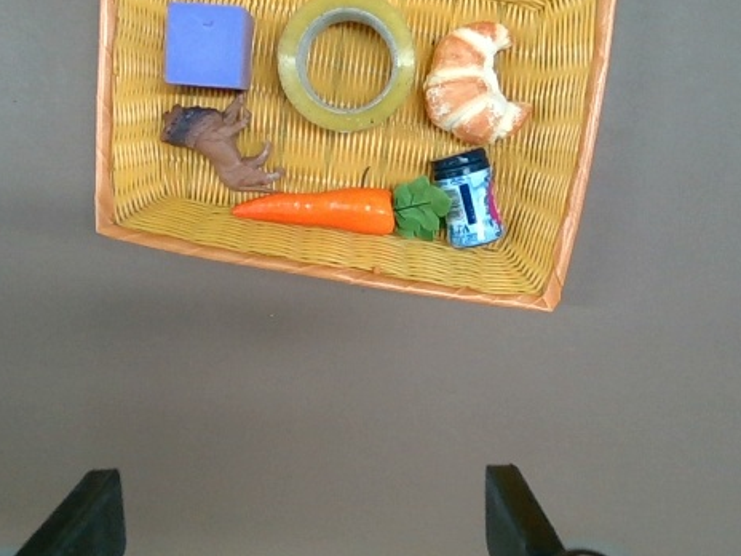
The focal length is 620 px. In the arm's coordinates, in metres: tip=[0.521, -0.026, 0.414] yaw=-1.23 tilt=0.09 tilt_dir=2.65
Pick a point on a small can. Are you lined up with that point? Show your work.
Small can: pixel (462, 176)
Going straight down, the gripper lands at: (361, 239)
Gap right in the image ≈ 0.085 m
Gap up in the image ≈ 0.056 m
Image right, in the arm's axes = (cos(yaw), sin(yaw)) = (cos(-1.23), sin(-1.23)) = (0.334, -0.942)
Image up, in the arm's axes = (-sin(yaw), cos(yaw)) = (0.942, 0.334)
Move = gap right * image right + gap up * image up = 0.085 * (0.334, -0.942) + 0.056 * (0.942, 0.334) = (0.081, -0.061) m
Target = tip + move = (0.521, -0.026) + (0.081, -0.061) = (0.602, -0.087) m
Length of the move = sqrt(0.081^2 + (-0.061)^2) = 0.101 m
Lined up (within 0.02 m)? 0.101 >= 0.02, so no
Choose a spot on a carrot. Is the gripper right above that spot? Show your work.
Carrot: pixel (360, 210)
Going straight down, the gripper lands at: (361, 239)
Gap right in the image ≈ -0.001 m
Gap up in the image ≈ 0.027 m
Image right, in the arm's axes = (cos(yaw), sin(yaw)) = (cos(-1.23), sin(-1.23)) = (0.334, -0.942)
Image up, in the arm's axes = (-sin(yaw), cos(yaw)) = (0.942, 0.334)
Move = gap right * image right + gap up * image up = -0.001 * (0.334, -0.942) + 0.027 * (0.942, 0.334) = (0.025, 0.010) m
Target = tip + move = (0.521, -0.026) + (0.025, 0.010) = (0.546, -0.016) m
Length of the move = sqrt(0.025^2 + 0.010^2) = 0.027 m
Lined up (within 0.02 m)? 0.027 >= 0.02, so no
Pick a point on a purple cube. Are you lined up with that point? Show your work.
Purple cube: pixel (210, 37)
Going straight down, the gripper lands at: (361, 239)
Gap right in the image ≈ -0.116 m
Gap up in the image ≈ 0.169 m
Image right, in the arm's axes = (cos(yaw), sin(yaw)) = (cos(-1.23), sin(-1.23)) = (0.334, -0.942)
Image up, in the arm's axes = (-sin(yaw), cos(yaw)) = (0.942, 0.334)
Move = gap right * image right + gap up * image up = -0.116 * (0.334, -0.942) + 0.169 * (0.942, 0.334) = (0.120, 0.166) m
Target = tip + move = (0.521, -0.026) + (0.120, 0.166) = (0.641, 0.140) m
Length of the move = sqrt(0.120^2 + 0.166^2) = 0.205 m
Lined up (within 0.02 m)? 0.205 >= 0.02, so no
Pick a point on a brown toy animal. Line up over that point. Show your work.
Brown toy animal: pixel (210, 130)
Going straight down, the gripper lands at: (361, 239)
Gap right in the image ≈ -0.129 m
Gap up in the image ≈ 0.098 m
Image right, in the arm's axes = (cos(yaw), sin(yaw)) = (cos(-1.23), sin(-1.23)) = (0.334, -0.942)
Image up, in the arm's axes = (-sin(yaw), cos(yaw)) = (0.942, 0.334)
Move = gap right * image right + gap up * image up = -0.129 * (0.334, -0.942) + 0.098 * (0.942, 0.334) = (0.049, 0.154) m
Target = tip + move = (0.521, -0.026) + (0.049, 0.154) = (0.570, 0.128) m
Length of the move = sqrt(0.049^2 + 0.154^2) = 0.162 m
Lined up before moving (within 0.02 m)? 0.162 >= 0.02, so no
